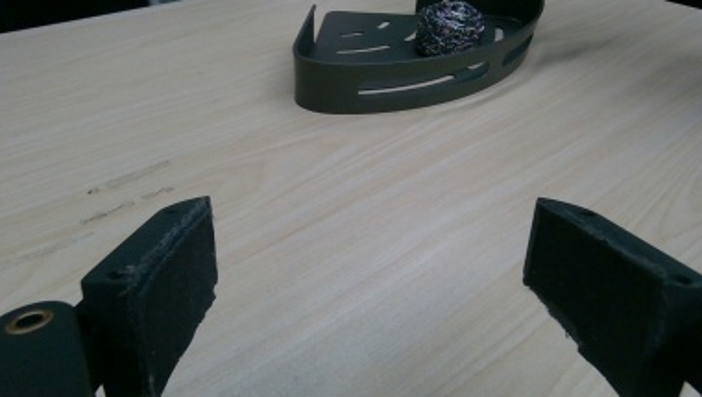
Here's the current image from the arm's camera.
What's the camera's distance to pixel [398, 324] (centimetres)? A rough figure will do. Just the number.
18
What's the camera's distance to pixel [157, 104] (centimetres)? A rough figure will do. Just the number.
31
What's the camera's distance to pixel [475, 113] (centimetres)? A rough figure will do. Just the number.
31
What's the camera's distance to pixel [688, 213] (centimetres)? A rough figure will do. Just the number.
24
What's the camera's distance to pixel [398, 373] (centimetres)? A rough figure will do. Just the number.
17
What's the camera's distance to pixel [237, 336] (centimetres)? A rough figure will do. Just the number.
18
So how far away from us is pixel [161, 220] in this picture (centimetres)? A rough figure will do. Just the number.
8
